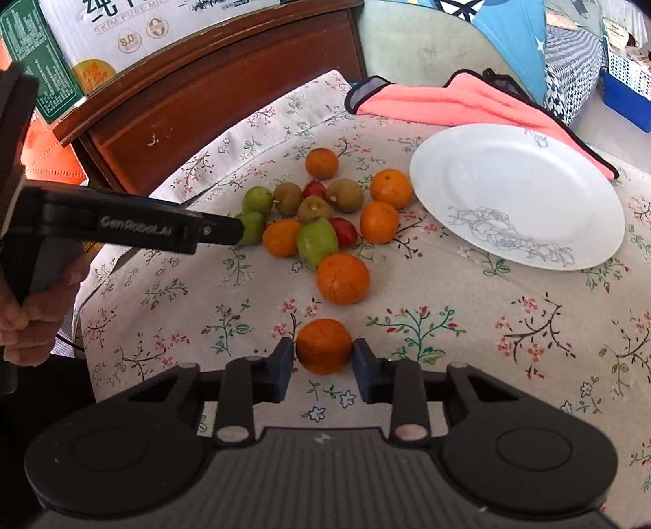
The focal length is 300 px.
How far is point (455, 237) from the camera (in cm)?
20.1
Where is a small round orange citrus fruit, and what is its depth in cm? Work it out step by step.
Location: (324, 344)
Edge pixels: (324, 318), (324, 374)
Size in pixels = 374 − 318 = 56 px
True size ≈ 2.6 cm
Depth = focal length × true size ÷ size in pixels = 300 × 2.6 ÷ 56 = 13.9 cm
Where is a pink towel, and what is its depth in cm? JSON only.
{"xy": [468, 100], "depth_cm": 28.3}
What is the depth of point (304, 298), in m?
0.205
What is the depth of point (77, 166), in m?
0.301
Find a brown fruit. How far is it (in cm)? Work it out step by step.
Location: (344, 193)
Edge pixels: (326, 195), (363, 195)
Size in pixels = 363 − 326 = 37 px
True size ≈ 3.0 cm
Depth = focal length × true size ÷ size in pixels = 300 × 3.0 ÷ 37 = 24.3 cm
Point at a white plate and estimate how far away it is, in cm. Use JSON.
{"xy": [514, 191], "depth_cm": 21.3}
